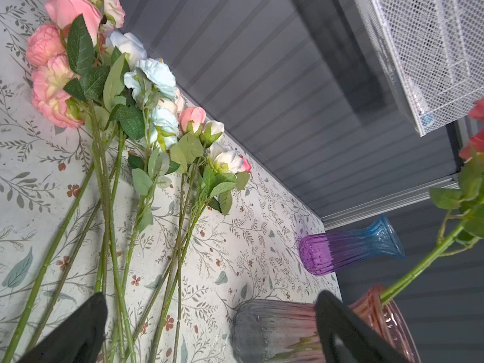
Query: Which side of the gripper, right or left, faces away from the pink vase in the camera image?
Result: Left
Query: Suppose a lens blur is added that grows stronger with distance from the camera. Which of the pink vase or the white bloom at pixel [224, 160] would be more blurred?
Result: The white bloom
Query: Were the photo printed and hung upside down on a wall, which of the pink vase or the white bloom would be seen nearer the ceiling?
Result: The pink vase
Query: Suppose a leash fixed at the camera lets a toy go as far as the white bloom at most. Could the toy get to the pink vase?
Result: Yes
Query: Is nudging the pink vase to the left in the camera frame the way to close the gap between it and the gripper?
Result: Yes
